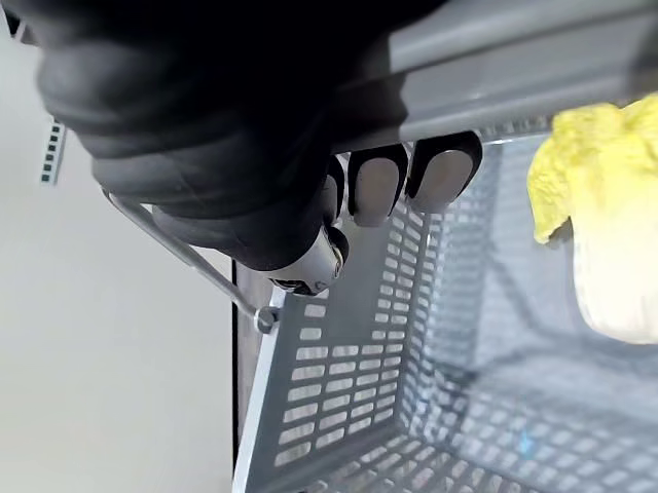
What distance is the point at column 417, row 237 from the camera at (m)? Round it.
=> Approximately 0.30 m
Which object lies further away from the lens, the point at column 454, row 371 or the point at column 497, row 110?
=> The point at column 454, row 371
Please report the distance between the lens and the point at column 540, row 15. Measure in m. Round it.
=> Approximately 0.05 m
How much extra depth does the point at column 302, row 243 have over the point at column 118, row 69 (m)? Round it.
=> Approximately 0.04 m
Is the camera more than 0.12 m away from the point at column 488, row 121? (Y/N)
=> N
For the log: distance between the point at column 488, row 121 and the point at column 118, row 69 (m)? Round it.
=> Approximately 0.07 m
